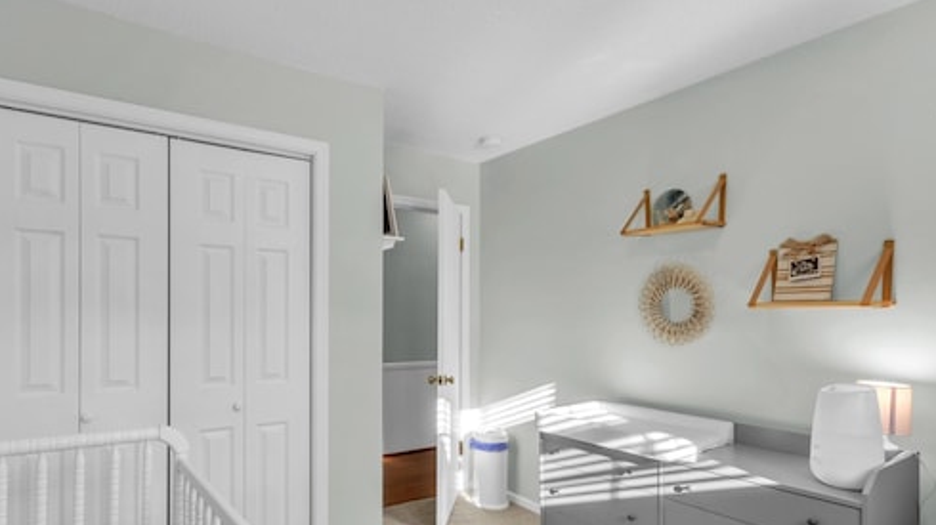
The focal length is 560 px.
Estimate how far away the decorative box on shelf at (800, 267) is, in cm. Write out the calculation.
Edges: (820, 234), (820, 301)
Actual span ≈ 27.2 cm
Apparent span = 301 - 234 = 67 px
Depth = focal length · actual span / apparent span = 560 · 27.2 / 67 = 227.3 cm
